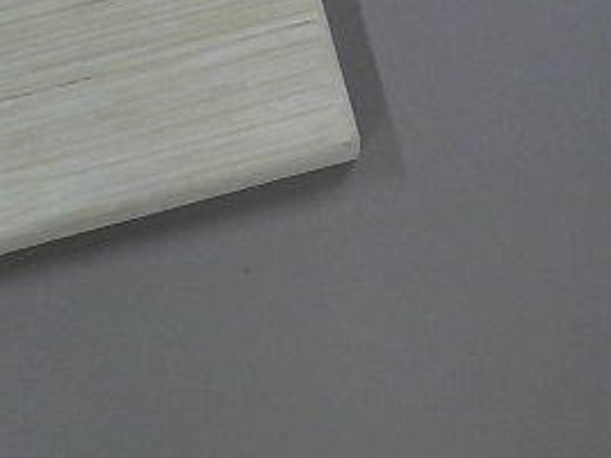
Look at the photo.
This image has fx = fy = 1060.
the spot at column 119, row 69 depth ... 13.1 inches
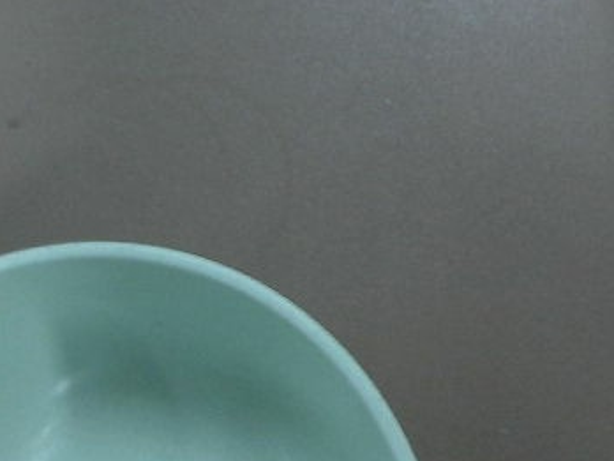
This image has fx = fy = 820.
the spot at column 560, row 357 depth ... 7.9 inches
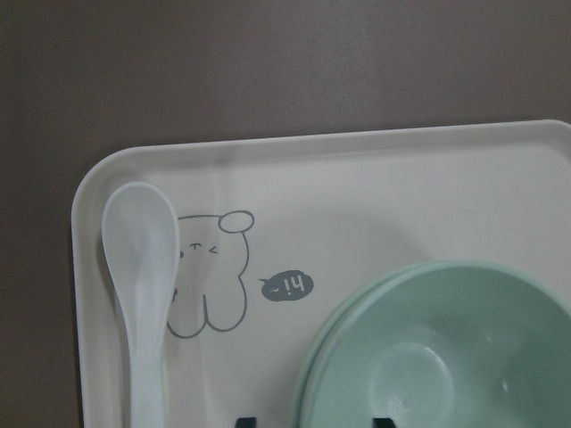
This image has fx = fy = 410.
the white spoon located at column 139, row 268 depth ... 7.9 inches
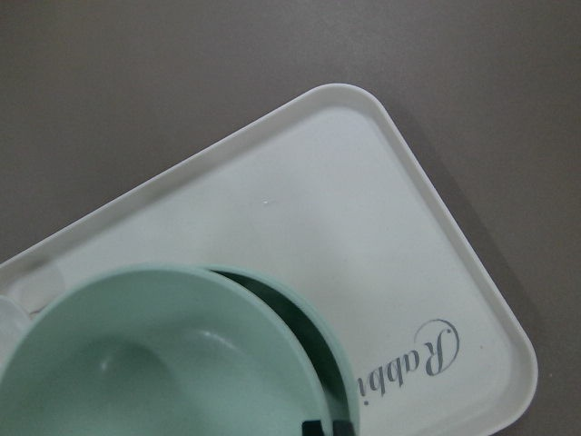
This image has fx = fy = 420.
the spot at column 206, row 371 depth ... 7.8 inches
